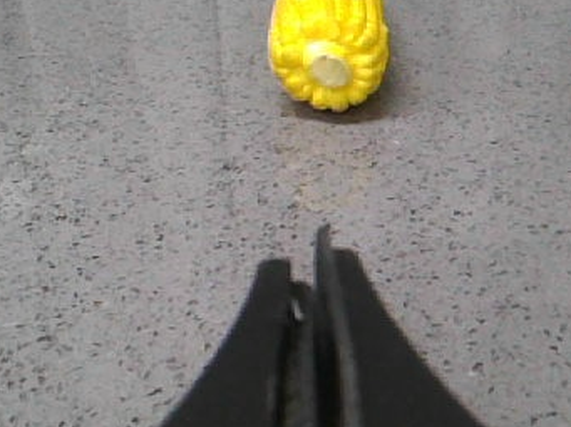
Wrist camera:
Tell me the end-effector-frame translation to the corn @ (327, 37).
right 0.8 cm, down 2.4 cm, forward 21.9 cm
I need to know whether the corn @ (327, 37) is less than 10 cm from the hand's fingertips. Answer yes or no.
no
